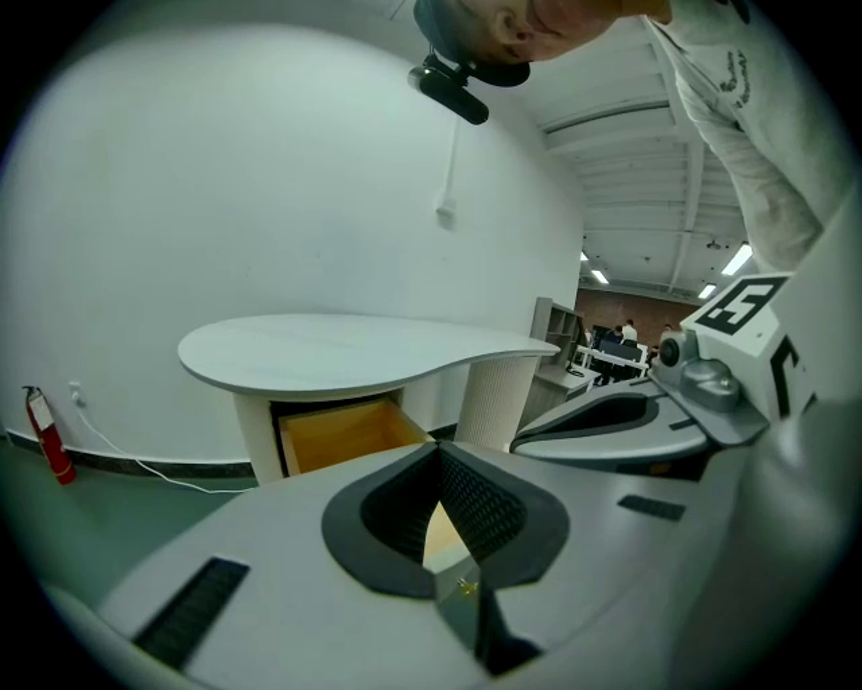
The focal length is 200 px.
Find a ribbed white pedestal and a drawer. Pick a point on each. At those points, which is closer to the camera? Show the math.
Ribbed white pedestal: pixel (496, 391), depth ~ 79.8 cm
Drawer: pixel (344, 435), depth ~ 37.3 cm
Compare the depths: 37.3 < 79.8
Closer: drawer
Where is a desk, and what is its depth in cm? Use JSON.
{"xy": [350, 345], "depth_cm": 35.4}
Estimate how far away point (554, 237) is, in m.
1.507
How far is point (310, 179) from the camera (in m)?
0.554
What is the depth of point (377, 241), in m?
0.763
